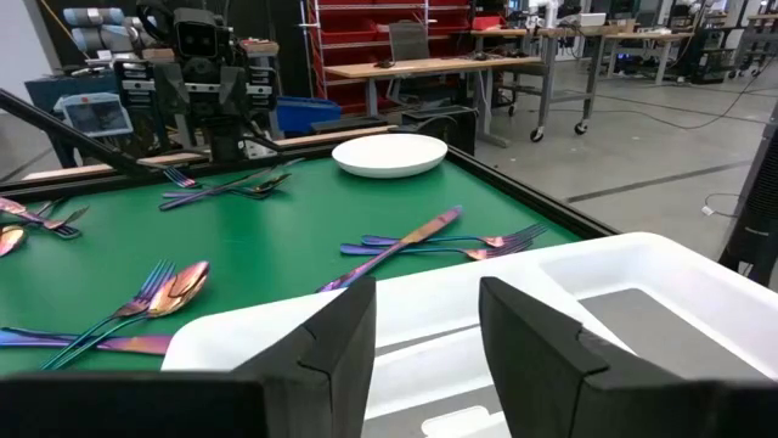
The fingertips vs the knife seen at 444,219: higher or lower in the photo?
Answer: lower
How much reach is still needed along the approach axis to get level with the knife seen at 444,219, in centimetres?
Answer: 33 cm
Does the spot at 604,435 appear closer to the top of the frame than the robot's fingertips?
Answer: no
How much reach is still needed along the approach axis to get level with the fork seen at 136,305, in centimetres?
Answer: 20 cm
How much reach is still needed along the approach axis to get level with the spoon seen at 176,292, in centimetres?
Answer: 20 cm
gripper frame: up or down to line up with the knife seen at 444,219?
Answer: down
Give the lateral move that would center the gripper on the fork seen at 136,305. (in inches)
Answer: left: 9 in
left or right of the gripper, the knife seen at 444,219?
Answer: right
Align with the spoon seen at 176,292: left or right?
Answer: left
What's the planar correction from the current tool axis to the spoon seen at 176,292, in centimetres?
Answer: left: 20 cm, down: 12 cm
